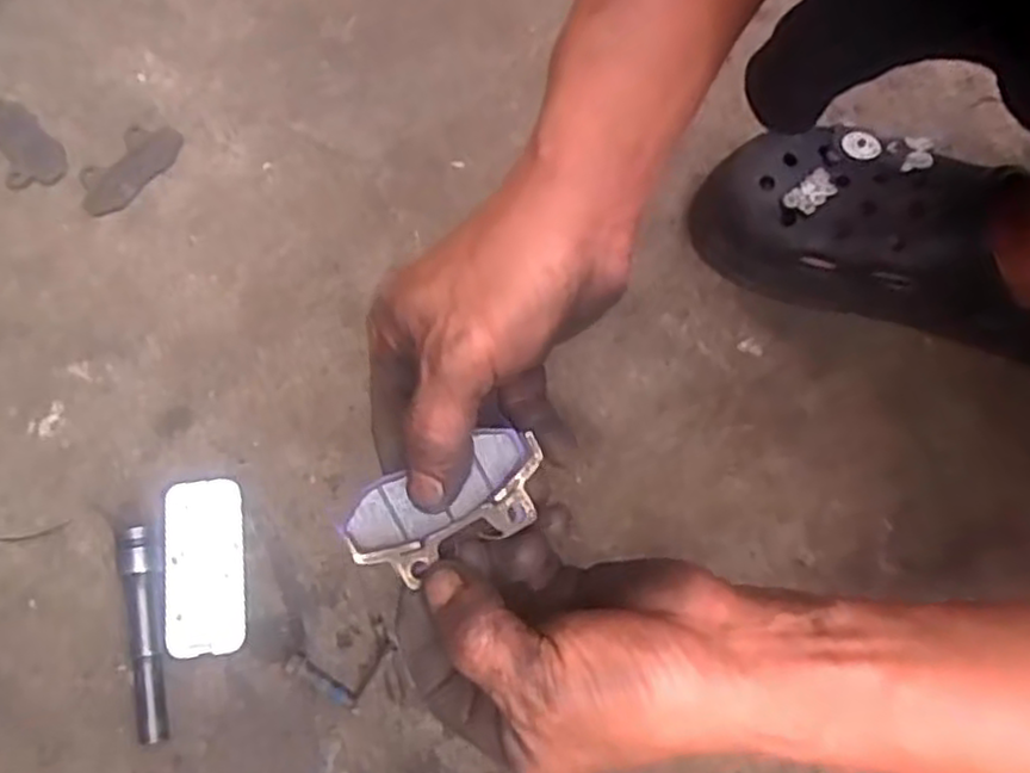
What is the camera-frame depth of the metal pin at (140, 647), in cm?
43.5
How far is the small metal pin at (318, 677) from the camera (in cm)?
43.1
